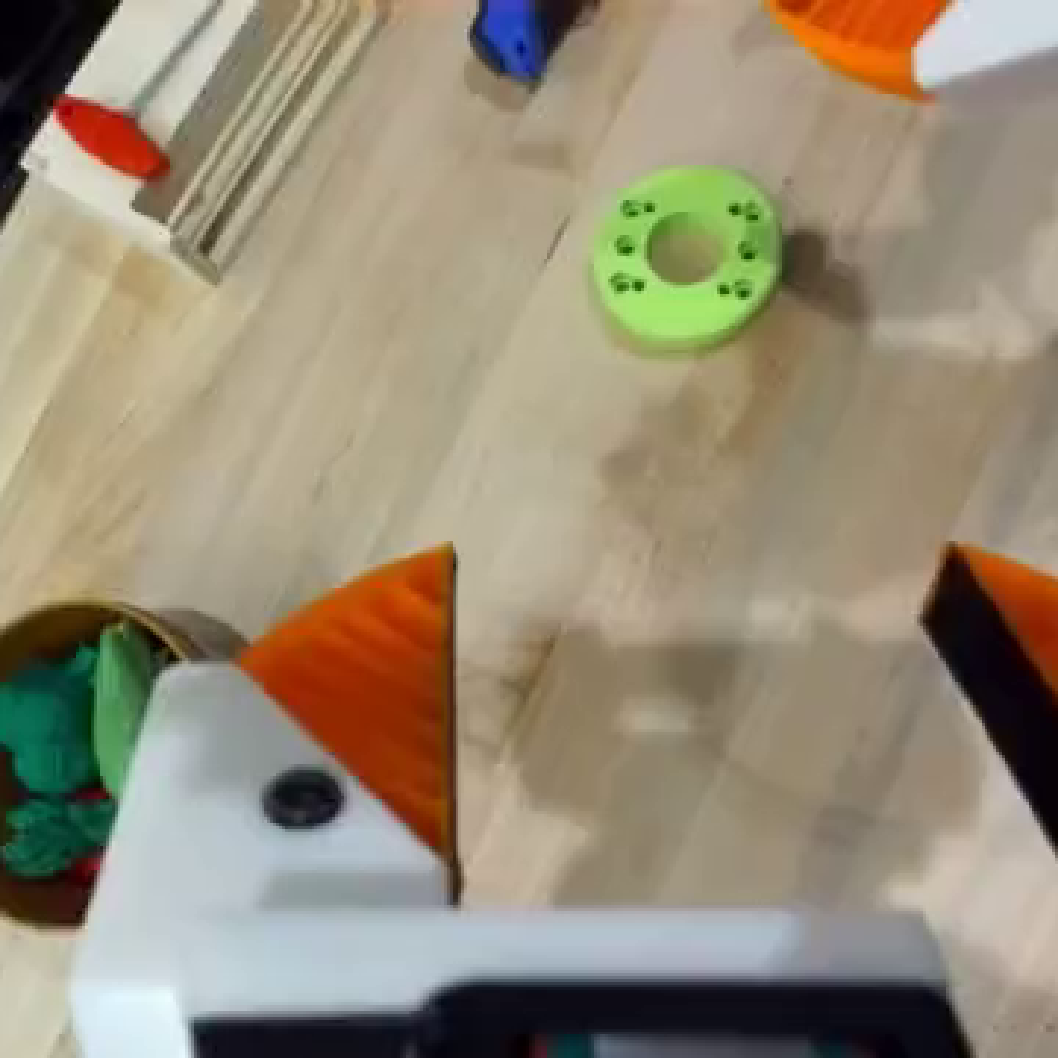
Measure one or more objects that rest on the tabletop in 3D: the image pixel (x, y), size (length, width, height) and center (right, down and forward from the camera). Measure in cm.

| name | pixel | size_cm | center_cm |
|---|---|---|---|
| green ring | [659, 315] | [8.7, 8.4, 2.0] | [7.5, -12.6, 52.3] |

